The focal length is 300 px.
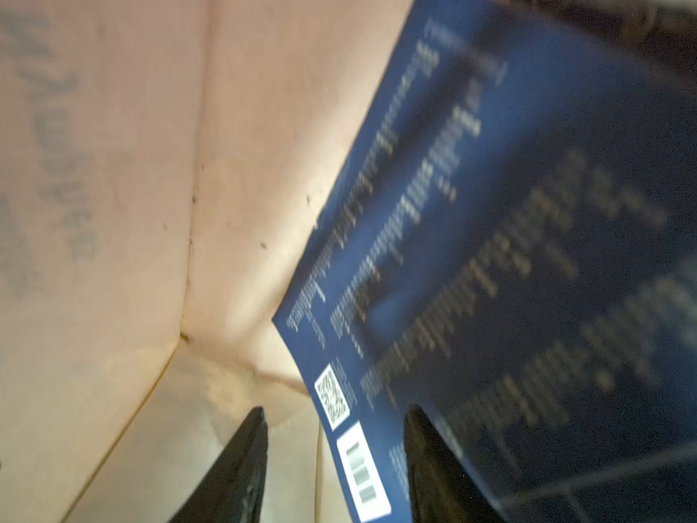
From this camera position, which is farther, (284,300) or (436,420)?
(284,300)

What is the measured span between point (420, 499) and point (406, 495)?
0.04 meters

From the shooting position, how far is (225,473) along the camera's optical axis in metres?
0.07

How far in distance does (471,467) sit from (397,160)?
101mm

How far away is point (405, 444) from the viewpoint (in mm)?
100

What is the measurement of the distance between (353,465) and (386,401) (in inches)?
1.73

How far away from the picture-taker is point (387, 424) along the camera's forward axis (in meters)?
0.13

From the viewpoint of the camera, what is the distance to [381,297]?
0.415 ft

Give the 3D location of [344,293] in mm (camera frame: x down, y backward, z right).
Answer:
(14, -143, -2)

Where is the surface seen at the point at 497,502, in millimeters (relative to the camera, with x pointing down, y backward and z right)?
(69, -97, 46)

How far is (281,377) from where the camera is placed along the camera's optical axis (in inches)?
8.57

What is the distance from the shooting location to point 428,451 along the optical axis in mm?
77

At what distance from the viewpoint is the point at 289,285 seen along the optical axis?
17.4 cm

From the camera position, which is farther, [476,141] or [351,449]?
[351,449]

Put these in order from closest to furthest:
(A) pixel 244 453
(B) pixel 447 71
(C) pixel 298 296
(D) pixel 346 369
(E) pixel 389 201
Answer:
(A) pixel 244 453 → (B) pixel 447 71 → (E) pixel 389 201 → (D) pixel 346 369 → (C) pixel 298 296

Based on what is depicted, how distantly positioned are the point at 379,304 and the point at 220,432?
0.454 ft

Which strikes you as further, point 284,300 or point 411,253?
point 284,300

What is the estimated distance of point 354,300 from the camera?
13.8 cm

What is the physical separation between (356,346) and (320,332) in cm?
2.7

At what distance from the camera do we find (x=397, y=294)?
4.73 inches

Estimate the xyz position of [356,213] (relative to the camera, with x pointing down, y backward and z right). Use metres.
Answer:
(-0.020, -0.132, 0.003)

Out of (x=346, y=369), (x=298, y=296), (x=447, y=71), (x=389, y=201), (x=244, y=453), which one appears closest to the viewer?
(x=244, y=453)

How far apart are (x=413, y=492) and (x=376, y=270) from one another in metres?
0.07
